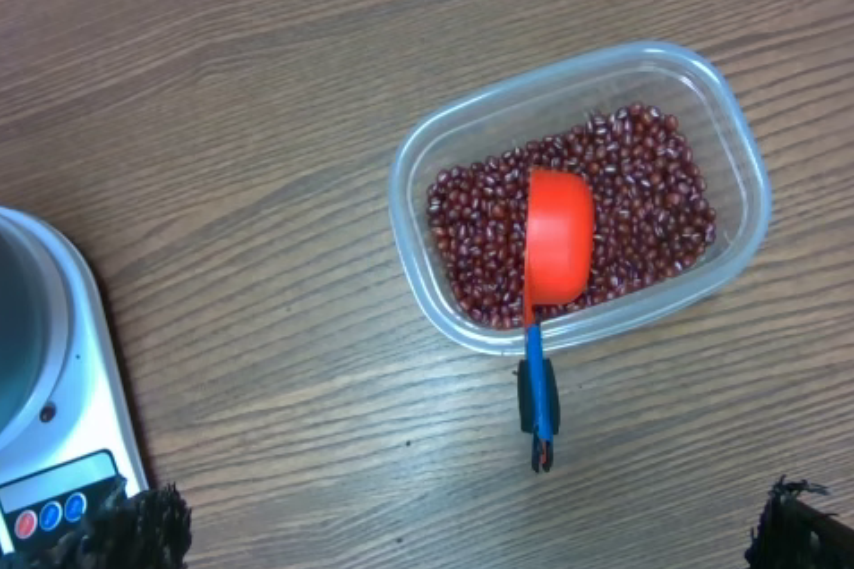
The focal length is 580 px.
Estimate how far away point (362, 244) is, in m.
0.331
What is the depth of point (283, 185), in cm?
33.9
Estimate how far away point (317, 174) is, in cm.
33.9
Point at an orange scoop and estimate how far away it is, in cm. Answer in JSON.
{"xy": [559, 220], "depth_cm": 25.0}
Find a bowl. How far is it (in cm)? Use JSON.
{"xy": [657, 74], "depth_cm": 26.5}
